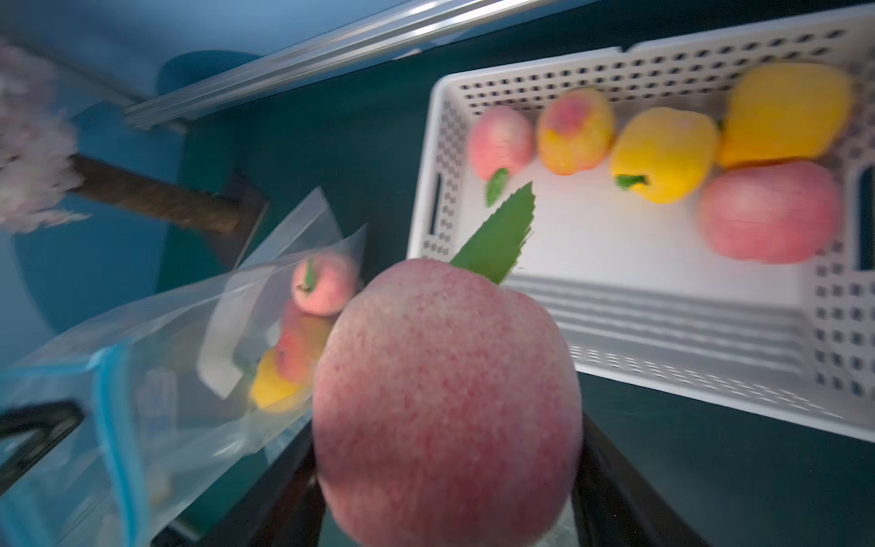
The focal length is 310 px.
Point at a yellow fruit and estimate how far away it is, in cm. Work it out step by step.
Pixel: (791, 101)
Opposite edges: (779, 63), (789, 158)
Size in the image = sqrt((789 - 779)^2 + (158 - 63)^2) = 96 px
Actual size: about 6.7 cm
Distance = focal length * actual size / size in the image = 310 * 6.7 / 96 = 21.6 cm
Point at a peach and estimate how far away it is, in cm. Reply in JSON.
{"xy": [448, 416], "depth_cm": 6.5}
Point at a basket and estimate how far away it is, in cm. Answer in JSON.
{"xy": [685, 322], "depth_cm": 27.6}
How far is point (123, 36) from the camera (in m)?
0.515
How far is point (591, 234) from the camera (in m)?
0.319
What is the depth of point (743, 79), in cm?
24.2
